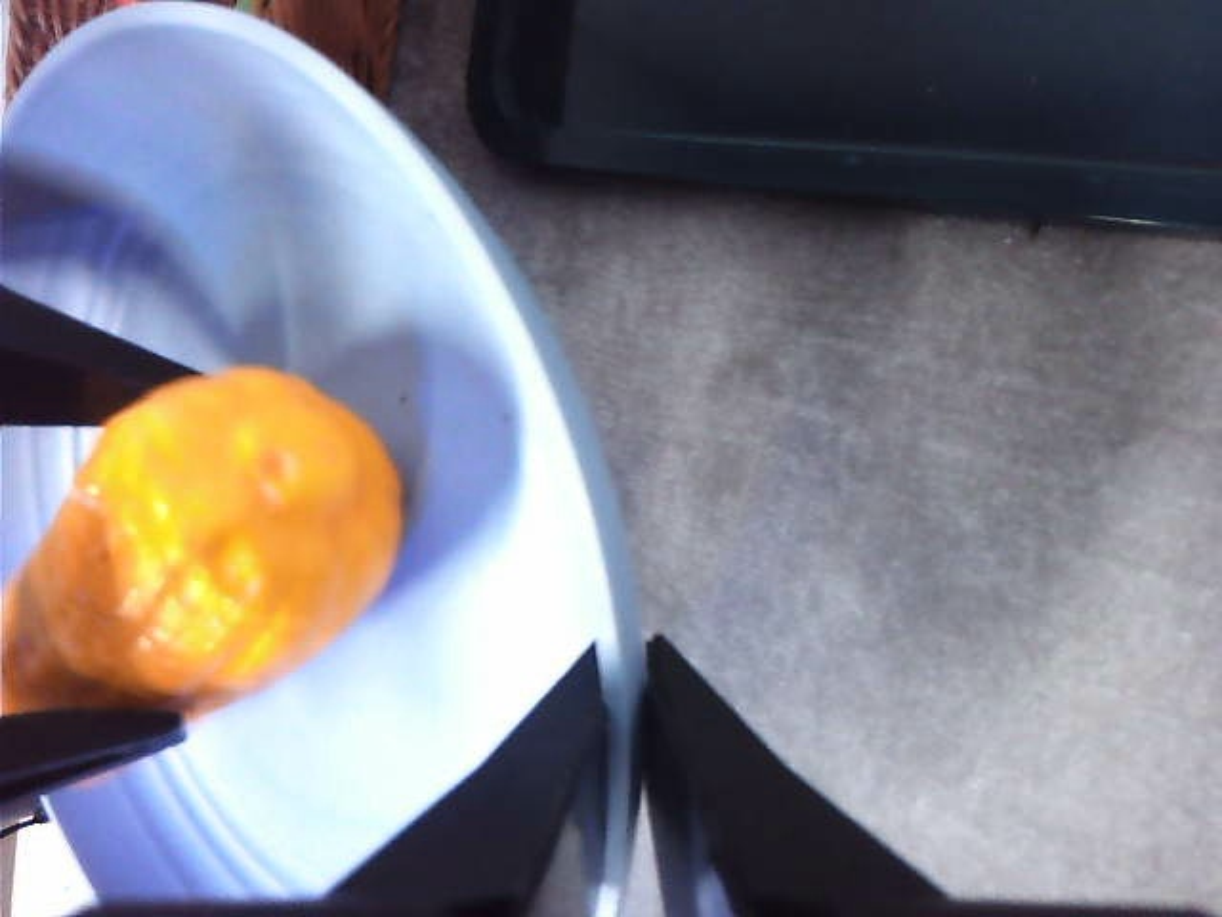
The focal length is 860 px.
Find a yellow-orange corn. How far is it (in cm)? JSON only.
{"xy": [212, 537], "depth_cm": 11.6}
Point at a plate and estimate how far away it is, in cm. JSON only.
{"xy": [480, 633], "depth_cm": 13.7}
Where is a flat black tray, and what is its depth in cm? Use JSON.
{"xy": [860, 98], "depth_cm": 18.6}
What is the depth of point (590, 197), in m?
0.23
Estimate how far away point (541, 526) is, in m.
0.12
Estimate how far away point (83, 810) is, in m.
0.18
